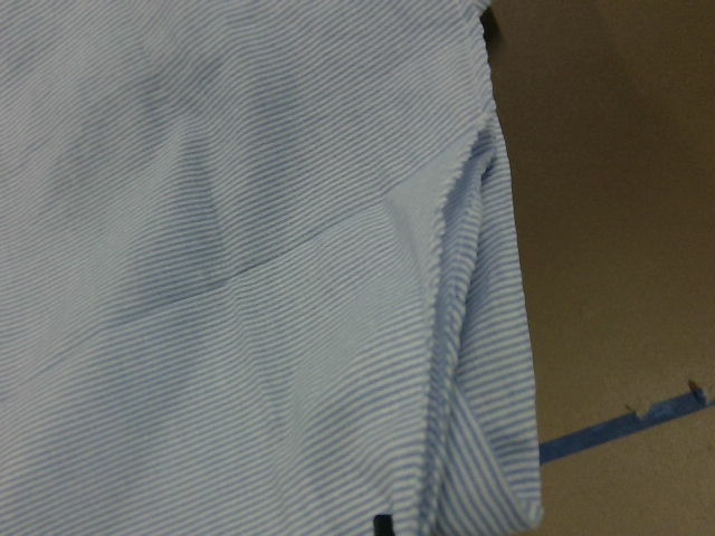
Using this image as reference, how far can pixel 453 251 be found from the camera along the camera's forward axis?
17.1 centimetres

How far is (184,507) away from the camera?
0.206m

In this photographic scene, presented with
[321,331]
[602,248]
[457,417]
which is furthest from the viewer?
[602,248]

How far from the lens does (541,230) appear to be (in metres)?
0.236

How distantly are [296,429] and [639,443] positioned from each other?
162 millimetres

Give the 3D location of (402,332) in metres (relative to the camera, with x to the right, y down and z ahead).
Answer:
(0.014, 0.021, 0.168)

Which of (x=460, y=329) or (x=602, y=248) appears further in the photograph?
(x=602, y=248)

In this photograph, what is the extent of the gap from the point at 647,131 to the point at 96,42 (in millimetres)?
253

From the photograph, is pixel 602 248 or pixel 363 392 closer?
pixel 363 392

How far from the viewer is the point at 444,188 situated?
0.592 ft

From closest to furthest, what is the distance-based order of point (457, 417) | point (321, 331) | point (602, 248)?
point (457, 417) → point (321, 331) → point (602, 248)

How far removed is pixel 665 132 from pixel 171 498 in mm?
259

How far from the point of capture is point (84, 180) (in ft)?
0.802

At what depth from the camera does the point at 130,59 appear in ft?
0.773

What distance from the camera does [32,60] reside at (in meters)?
0.248

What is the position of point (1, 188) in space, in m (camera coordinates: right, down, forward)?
(-0.174, -0.038, 0.251)

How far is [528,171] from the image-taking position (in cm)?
23.4

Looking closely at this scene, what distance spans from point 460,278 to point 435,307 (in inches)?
0.53

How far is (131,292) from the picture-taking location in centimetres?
22.4

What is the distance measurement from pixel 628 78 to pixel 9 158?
0.290 meters

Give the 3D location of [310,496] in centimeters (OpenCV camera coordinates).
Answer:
(-1.7, 8.0, 18.0)

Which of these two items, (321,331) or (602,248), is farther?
(602,248)

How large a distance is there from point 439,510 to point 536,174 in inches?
5.91
